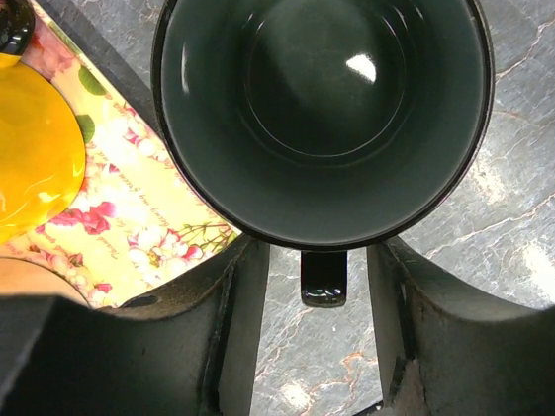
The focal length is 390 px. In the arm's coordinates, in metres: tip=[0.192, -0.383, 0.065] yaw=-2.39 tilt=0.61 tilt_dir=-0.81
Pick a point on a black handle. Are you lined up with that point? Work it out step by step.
Black handle: pixel (16, 10)
Where the gripper would land if it went straight down: (317, 228)
Gap right in the image ≈ -0.124 m
Gap up in the image ≈ 0.084 m
Image right, in the arm's axes = (cos(yaw), sin(yaw)) = (cos(-2.39), sin(-2.39)) = (-0.731, -0.683)
Image up, in the arm's axes = (-sin(yaw), cos(yaw)) = (0.683, -0.731)
Move = gap right × image right + gap up × image up = -0.124 × (-0.731, -0.683) + 0.084 × (0.683, -0.731) = (0.148, 0.023) m
Target = tip + move = (0.192, -0.383) + (0.148, 0.023) = (0.340, -0.360) m
Length of the move = √(0.148² + 0.023²) = 0.150 m
Lined up (within 0.02 m)? 0.150 ≥ 0.02, so no
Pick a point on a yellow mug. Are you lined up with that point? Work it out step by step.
Yellow mug: pixel (43, 149)
Where the gripper would land if it went straight down: (317, 228)
Gap right in the image ≈ -0.118 m
Gap up in the image ≈ 0.028 m
Image right, in the arm's axes = (cos(yaw), sin(yaw)) = (cos(-2.39), sin(-2.39)) = (-0.731, -0.683)
Image up, in the arm's axes = (-sin(yaw), cos(yaw)) = (0.683, -0.731)
Move = gap right × image right + gap up × image up = -0.118 × (-0.731, -0.683) + 0.028 × (0.683, -0.731) = (0.105, 0.060) m
Target = tip + move = (0.192, -0.383) + (0.105, 0.060) = (0.297, -0.323) m
Length of the move = √(0.105² + 0.060²) = 0.121 m
Lined up (within 0.02 m)? 0.121 ≥ 0.02, so no
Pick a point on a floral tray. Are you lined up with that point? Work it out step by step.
Floral tray: pixel (126, 237)
Where the gripper would land if it went straight down: (317, 228)
Gap right in the image ≈ -0.104 m
Gap up in the image ≈ -0.026 m
Image right, in the arm's axes = (cos(yaw), sin(yaw)) = (cos(-2.39), sin(-2.39)) = (-0.731, -0.683)
Image up, in the arm's axes = (-sin(yaw), cos(yaw)) = (0.683, -0.731)
Move = gap right × image right + gap up × image up = -0.104 × (-0.731, -0.683) + (-0.026) × (0.683, -0.731) = (0.058, 0.090) m
Target = tip + move = (0.192, -0.383) + (0.058, 0.090) = (0.250, -0.293) m
Length of the move = √(0.058² + 0.090²) = 0.107 m
Lined up (within 0.02 m)? 0.107 ≥ 0.02, so no
